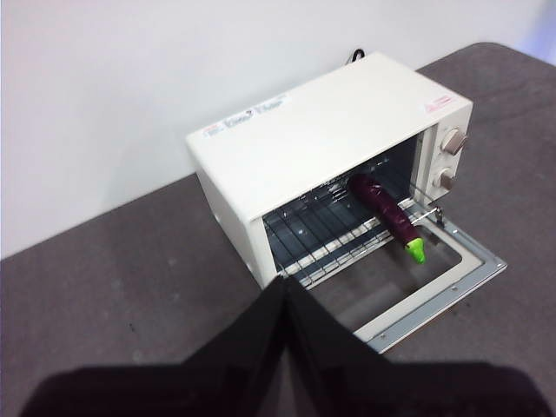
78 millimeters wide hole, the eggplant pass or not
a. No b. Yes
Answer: b.
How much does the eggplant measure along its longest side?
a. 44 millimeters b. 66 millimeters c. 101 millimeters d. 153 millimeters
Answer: d.
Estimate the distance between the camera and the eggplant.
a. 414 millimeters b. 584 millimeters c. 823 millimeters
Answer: b.
